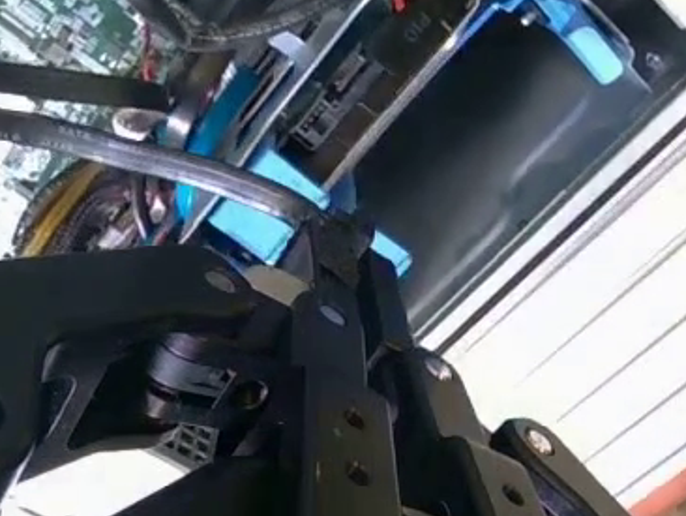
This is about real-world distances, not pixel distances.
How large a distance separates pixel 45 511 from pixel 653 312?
31.9 centimetres

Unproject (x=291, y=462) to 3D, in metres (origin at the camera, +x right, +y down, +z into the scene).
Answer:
(-0.006, 0.023, 0.082)

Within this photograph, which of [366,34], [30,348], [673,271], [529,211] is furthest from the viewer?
[673,271]

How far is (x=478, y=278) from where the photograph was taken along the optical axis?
20.3cm

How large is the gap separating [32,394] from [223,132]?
170mm

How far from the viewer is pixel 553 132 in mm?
223

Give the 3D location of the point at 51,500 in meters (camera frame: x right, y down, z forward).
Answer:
(-0.094, 0.078, 0.229)

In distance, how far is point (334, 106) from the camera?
190 millimetres

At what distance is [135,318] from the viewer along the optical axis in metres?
0.091

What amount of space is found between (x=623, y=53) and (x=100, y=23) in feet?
0.685

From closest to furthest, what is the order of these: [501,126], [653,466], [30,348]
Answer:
1. [30,348]
2. [501,126]
3. [653,466]

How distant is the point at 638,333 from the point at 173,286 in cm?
36.3

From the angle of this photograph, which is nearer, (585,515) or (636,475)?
(585,515)

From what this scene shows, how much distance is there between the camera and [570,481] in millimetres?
107

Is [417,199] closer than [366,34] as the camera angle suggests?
No

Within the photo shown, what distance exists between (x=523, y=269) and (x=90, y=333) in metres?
0.133

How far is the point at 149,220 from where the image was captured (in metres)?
0.256

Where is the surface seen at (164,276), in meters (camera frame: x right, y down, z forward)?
(-0.025, 0.003, 0.101)

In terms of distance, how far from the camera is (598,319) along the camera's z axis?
40.6 centimetres

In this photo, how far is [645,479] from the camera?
18.36 inches

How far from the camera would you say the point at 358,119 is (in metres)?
0.192

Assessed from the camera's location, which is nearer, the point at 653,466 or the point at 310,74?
the point at 310,74

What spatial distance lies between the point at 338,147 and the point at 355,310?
8.1 centimetres
